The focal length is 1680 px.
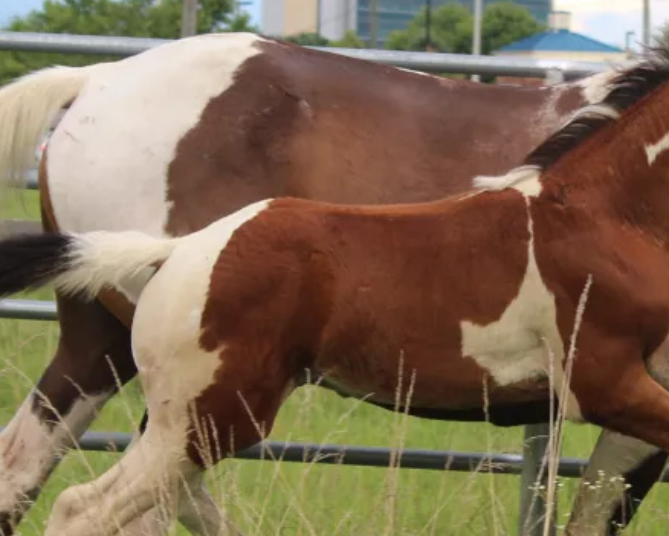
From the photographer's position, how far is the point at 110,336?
4.35 m

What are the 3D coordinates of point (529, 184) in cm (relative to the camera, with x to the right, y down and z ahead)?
(43, -19, 369)

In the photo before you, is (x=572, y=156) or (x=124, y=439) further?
(x=124, y=439)

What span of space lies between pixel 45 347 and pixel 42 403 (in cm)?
455

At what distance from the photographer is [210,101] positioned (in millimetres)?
4282

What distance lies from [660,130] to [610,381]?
60cm

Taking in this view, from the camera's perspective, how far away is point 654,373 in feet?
12.2

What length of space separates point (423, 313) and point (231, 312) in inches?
16.0

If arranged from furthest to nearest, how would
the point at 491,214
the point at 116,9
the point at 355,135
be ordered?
the point at 116,9
the point at 355,135
the point at 491,214

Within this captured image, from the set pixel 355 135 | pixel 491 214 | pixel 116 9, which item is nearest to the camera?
pixel 491 214

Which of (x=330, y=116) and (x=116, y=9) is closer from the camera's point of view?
(x=330, y=116)

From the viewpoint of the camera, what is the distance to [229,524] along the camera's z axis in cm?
325

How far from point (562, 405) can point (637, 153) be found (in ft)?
2.27

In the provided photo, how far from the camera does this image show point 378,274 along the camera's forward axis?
354cm

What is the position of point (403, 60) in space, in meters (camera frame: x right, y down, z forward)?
(0.20, -0.59, 4.80)

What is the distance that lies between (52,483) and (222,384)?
7.83ft

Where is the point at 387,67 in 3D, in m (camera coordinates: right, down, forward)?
(0.14, -0.52, 4.42)

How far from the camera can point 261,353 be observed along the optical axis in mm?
3510

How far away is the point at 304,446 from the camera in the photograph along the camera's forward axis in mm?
4098

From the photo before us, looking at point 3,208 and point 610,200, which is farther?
point 3,208

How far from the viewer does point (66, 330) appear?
172 inches

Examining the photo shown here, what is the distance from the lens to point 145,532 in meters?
3.88

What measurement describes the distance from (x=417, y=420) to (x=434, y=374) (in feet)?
11.2
